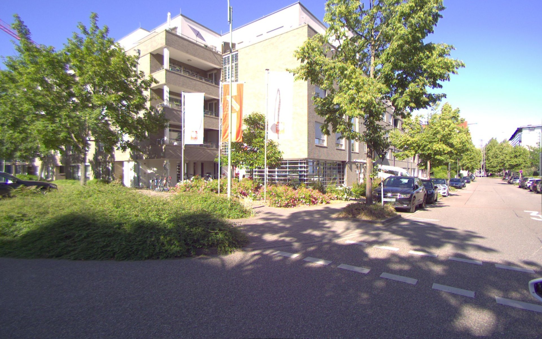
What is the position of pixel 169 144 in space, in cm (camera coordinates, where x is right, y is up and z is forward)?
(-833, 211, 2229)

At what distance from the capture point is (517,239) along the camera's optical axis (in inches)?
268

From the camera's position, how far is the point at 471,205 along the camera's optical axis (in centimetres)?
1517

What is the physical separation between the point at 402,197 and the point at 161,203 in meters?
10.1

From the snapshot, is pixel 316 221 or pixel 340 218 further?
pixel 340 218

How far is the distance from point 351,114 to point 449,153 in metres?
16.7

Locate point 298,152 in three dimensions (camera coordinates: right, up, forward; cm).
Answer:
(197, 144, 2153)

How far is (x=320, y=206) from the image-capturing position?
1183cm

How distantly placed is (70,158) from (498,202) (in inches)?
1668

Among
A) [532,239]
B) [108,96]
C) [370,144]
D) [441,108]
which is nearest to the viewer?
[532,239]

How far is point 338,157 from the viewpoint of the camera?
2583 cm

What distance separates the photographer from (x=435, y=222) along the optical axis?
9.12m

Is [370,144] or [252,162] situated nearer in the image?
[370,144]

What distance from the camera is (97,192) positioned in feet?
26.1

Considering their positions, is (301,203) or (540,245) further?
(301,203)

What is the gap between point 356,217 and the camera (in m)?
9.47

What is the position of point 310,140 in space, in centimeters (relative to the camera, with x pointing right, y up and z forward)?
(293, 229, 2164)

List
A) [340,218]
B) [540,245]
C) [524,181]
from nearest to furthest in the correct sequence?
[540,245] → [340,218] → [524,181]

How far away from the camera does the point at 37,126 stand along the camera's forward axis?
596 inches

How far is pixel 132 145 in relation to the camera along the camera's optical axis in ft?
67.6

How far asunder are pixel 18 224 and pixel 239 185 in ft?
32.4

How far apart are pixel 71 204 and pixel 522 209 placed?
17.9m

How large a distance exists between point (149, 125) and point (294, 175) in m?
11.2
